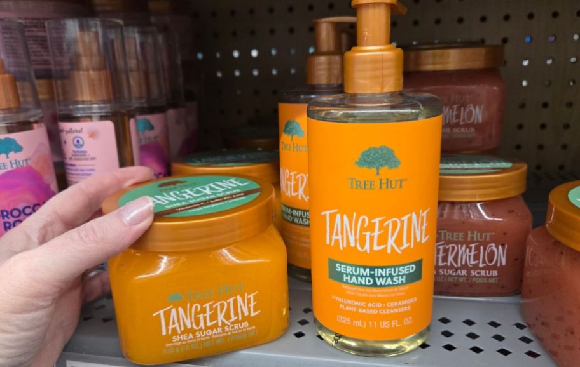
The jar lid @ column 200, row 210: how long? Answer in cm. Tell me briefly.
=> At its longest, the jar lid @ column 200, row 210 measures roughly 10.1 centimetres.
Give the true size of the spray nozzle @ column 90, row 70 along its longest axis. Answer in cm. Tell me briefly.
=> The estimate for the length of the spray nozzle @ column 90, row 70 is 5.1 centimetres.
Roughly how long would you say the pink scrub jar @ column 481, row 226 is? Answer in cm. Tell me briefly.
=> Tip to tip, the pink scrub jar @ column 481, row 226 measures about 9.1 centimetres.
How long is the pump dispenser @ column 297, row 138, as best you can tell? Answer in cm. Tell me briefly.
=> The estimate for the length of the pump dispenser @ column 297, row 138 is 17.2 centimetres.
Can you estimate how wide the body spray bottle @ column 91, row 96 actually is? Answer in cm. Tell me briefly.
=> The body spray bottle @ column 91, row 96 is approximately 5.3 centimetres in width.
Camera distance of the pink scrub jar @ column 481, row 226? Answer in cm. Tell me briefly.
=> Looking through the camera, the pink scrub jar @ column 481, row 226 is about 45.7 centimetres away.
